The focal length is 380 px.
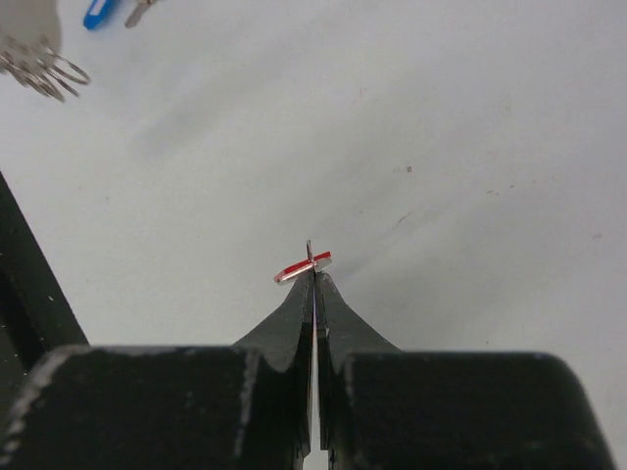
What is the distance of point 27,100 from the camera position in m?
0.294

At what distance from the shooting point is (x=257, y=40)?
0.974 ft

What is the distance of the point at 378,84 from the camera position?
285 millimetres

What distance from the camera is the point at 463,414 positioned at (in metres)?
0.031

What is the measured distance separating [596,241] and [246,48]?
28.6 centimetres

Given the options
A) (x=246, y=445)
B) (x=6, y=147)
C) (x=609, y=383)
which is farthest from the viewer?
(x=6, y=147)

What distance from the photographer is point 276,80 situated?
289 mm

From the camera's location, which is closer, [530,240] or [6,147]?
[530,240]

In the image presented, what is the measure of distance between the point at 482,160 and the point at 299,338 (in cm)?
23.2

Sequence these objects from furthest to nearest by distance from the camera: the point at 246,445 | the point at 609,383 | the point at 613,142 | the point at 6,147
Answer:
the point at 6,147 > the point at 613,142 > the point at 609,383 > the point at 246,445

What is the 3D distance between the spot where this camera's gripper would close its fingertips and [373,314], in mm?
112

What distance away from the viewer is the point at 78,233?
0.888 ft

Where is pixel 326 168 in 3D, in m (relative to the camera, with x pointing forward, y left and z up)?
(0.272, -0.006, 0.049)

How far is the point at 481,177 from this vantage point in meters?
0.265

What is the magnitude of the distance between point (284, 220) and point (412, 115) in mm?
121

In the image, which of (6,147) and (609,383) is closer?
(609,383)

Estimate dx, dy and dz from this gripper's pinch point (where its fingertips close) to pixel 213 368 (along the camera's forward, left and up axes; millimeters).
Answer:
(-116, 8, 5)

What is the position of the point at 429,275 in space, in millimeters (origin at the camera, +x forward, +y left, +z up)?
(253, -73, -25)

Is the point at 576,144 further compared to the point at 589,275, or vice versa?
the point at 576,144

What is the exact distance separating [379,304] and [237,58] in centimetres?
21.3

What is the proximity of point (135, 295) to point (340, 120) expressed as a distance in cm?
18.9

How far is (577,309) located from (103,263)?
31.8cm

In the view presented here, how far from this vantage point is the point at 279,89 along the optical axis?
0.287 meters

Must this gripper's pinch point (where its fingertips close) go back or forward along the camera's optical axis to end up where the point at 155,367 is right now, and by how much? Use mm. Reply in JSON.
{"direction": "back", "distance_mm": 116}

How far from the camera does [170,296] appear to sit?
25.9cm

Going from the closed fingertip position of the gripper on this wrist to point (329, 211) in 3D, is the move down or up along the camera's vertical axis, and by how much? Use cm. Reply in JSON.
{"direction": "up", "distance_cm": 3.5}

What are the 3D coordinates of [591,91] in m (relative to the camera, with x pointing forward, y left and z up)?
(0.275, -0.198, 0.106)
